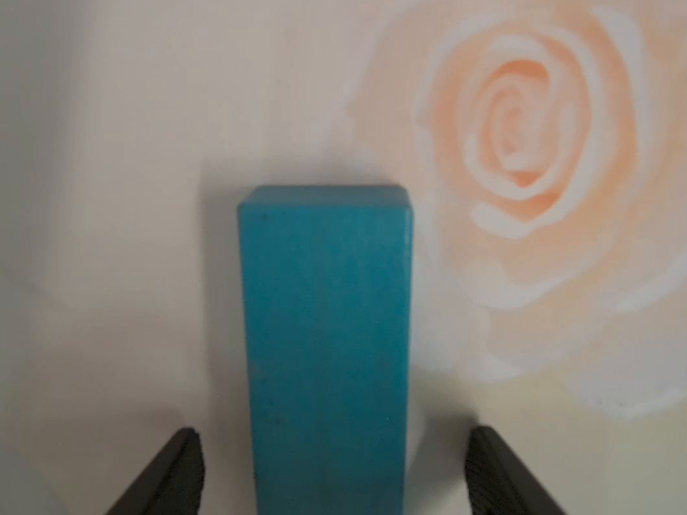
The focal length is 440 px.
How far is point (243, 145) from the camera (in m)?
0.083
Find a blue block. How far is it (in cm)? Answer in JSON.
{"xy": [324, 239], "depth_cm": 7.6}
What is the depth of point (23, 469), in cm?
10.5
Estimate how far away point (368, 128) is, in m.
0.083
